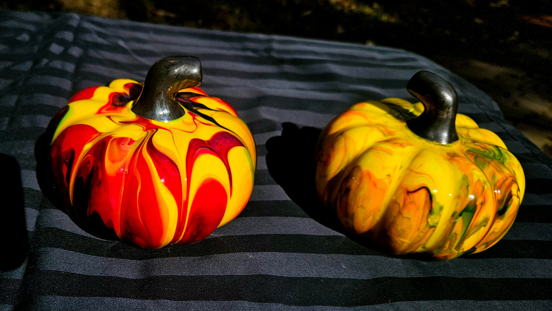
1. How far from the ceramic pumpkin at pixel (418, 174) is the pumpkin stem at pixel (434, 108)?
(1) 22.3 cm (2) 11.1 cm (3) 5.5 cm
(3)
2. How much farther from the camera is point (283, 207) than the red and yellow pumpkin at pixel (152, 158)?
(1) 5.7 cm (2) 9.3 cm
(2)
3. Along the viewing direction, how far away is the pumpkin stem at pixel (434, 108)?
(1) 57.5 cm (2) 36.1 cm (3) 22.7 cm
(2)
